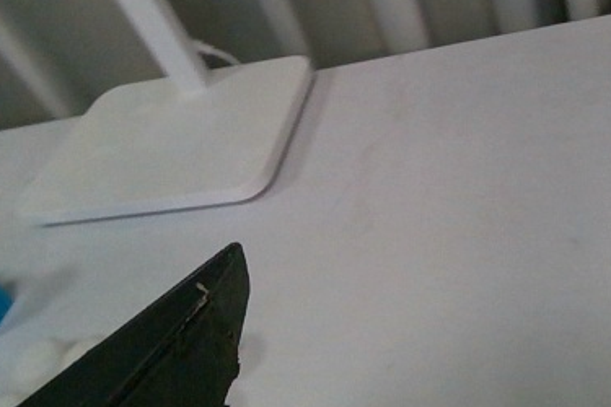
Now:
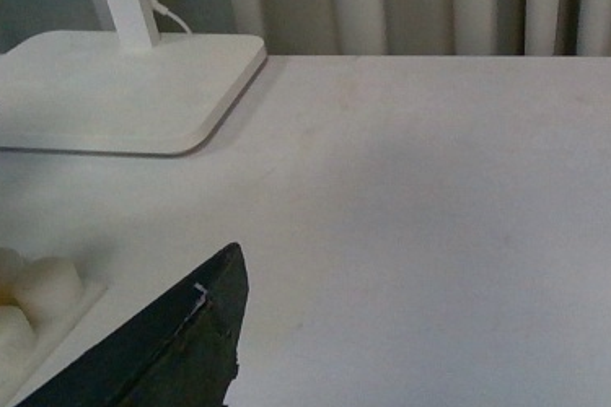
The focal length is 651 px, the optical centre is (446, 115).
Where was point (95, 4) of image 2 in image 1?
[149, 51]
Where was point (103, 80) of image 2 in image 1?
[169, 132]
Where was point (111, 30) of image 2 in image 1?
[166, 76]
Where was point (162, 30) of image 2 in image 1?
[212, 67]
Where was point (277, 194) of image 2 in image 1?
[347, 226]
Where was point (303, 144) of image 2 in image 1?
[363, 165]
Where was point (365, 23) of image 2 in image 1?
[404, 20]
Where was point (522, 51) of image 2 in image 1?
[564, 16]
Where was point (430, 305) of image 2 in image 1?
[507, 326]
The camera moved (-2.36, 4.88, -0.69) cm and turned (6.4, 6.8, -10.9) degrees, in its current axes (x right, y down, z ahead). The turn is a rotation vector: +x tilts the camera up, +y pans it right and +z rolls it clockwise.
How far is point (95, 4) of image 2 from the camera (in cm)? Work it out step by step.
In image 1: (149, 51)
Lens distortion: small
Without the rotation = (149, 51) rotated by (-6.4, -6.8, 10.9) degrees = (66, 56)
Parallax in y = 56 - 4 = 52 px
Pixels from centre = 56 - 115 = -59 px
Depth = (focal length * move down - pixels from centre * move ahead) / parallax = (651 * 4.88 - (-59) * (-0.69)) / 52 = (3176.88 - 40.71) / 52 = 3136.17 / 52 = 60.3 cm
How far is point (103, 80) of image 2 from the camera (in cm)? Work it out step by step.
In image 1: (169, 132)
Lens distortion: small
Without the rotation = (169, 132) rotated by (-6.4, -6.8, 10.9) degrees = (66, 144)
Parallax in y = 144 - 80 = 64 px
Pixels from centre = 144 - 115 = 29 px
Depth = (focal length * move down - pixels from centre * move ahead) / parallax = (651 * 4.88 - 29 * (-0.69)) / 64 = (3176.88 - (-20.01)) / 64 = 3196.89 / 64 = 50.0 cm
